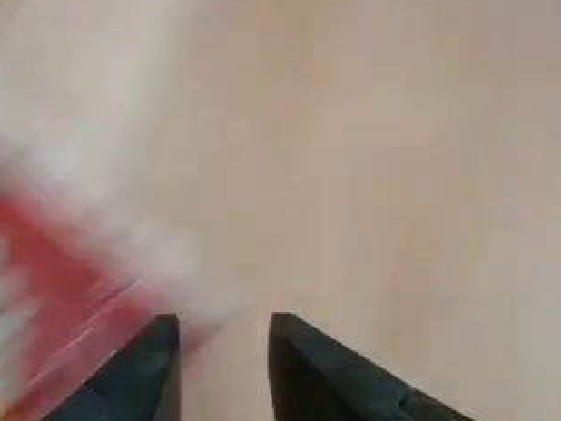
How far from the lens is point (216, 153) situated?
175 millimetres

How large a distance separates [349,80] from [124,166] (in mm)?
80

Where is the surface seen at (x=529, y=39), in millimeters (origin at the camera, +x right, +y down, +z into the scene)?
(86, -60, 231)

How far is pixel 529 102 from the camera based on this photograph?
0.715 ft

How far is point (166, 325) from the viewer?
0.10 metres

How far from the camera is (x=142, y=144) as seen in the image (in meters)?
0.17

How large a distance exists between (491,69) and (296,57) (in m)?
0.07

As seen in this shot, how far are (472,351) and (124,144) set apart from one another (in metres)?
0.11

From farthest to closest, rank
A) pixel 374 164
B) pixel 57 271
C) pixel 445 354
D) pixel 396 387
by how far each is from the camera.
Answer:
1. pixel 374 164
2. pixel 445 354
3. pixel 57 271
4. pixel 396 387

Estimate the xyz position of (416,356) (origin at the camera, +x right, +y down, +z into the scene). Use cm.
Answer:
(3.6, 4.0, 16.7)

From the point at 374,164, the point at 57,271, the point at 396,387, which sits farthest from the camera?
the point at 374,164

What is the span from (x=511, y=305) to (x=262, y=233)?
0.07 metres

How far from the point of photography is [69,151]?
6.36 inches

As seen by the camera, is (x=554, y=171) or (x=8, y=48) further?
(x=554, y=171)

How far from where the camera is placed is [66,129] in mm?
164

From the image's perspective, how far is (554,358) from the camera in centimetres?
17.9

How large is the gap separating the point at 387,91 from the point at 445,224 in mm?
48

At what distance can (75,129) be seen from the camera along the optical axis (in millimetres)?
165

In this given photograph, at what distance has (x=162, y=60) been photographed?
183 mm

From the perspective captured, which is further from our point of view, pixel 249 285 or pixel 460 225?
pixel 460 225

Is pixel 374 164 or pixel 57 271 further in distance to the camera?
pixel 374 164

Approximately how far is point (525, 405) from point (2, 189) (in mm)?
154

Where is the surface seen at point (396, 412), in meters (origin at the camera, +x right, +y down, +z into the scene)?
(0.013, 0.023, 0.070)
